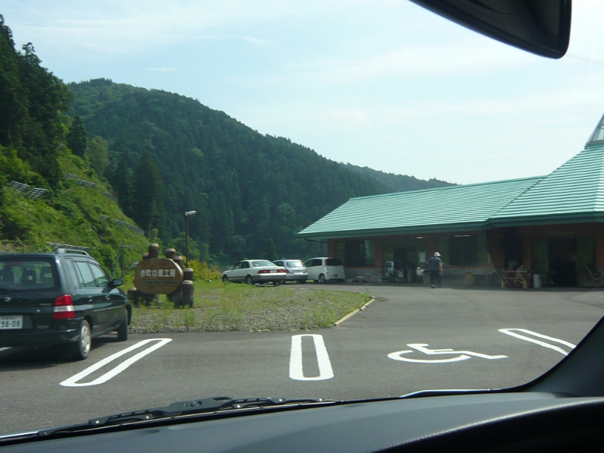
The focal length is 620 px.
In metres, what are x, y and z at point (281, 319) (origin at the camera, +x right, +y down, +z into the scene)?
(-0.24, 1.09, 7.24)

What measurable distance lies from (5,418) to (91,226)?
1124 millimetres

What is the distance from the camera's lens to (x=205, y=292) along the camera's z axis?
8.60m

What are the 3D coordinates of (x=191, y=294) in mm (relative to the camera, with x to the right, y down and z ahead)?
(-1905, 1176, 10765)

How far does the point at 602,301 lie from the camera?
267 centimetres

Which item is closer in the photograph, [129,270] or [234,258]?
[234,258]

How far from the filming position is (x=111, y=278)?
4.77 metres

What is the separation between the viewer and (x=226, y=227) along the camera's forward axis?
324 centimetres

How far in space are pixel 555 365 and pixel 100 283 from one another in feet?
20.4

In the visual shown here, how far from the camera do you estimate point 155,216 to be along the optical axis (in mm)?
2994

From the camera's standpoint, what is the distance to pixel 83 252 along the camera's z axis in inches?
153

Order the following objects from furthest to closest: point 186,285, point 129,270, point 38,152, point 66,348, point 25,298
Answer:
point 186,285 → point 25,298 → point 66,348 → point 129,270 → point 38,152

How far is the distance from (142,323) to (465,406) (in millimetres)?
6913

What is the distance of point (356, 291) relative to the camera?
28.2ft

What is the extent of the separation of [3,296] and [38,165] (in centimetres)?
459

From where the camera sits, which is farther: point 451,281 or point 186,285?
point 186,285

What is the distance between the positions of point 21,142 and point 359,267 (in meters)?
6.66

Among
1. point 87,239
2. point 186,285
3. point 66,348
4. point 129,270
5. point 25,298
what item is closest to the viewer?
point 87,239

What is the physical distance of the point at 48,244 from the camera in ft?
11.5

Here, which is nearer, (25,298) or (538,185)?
(538,185)

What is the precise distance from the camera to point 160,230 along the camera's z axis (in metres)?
3.09

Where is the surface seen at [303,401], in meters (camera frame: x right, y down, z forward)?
(0.01, 0.72, 2.54)

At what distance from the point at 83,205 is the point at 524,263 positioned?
2.21m
